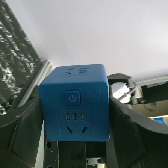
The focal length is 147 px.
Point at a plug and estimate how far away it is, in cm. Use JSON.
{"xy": [75, 100], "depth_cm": 12.5}
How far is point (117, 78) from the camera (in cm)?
49.0
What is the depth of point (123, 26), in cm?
70.2
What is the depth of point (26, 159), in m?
0.093
